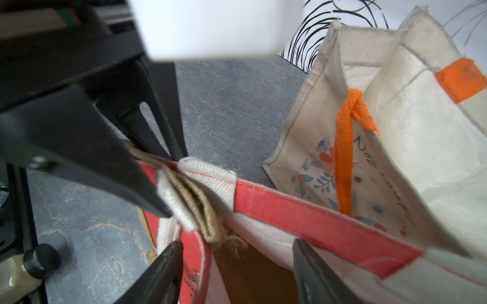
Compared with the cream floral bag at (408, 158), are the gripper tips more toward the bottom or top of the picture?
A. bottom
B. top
A.
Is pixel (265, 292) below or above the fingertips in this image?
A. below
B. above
A.
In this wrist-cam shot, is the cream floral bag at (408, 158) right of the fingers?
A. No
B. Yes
B.
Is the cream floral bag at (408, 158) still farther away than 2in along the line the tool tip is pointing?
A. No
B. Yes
B.
